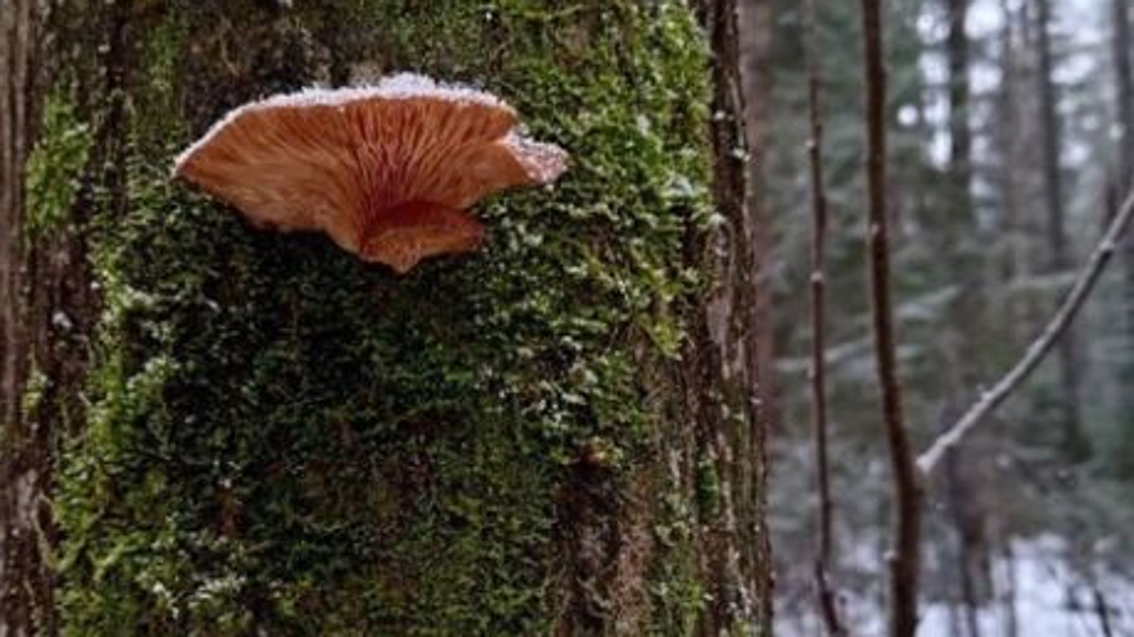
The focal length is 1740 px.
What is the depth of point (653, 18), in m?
0.469
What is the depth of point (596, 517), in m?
0.439
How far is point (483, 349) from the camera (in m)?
0.435
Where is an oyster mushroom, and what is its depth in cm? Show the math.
Position in the image: (374, 164)
Edges: (176, 164), (567, 164)
Span in the image = 567 - 176 = 391 px
True span: about 9.0 cm
Distance = focal length * true span / span in the image = 1740 * 9.0 / 391 = 40.1 cm
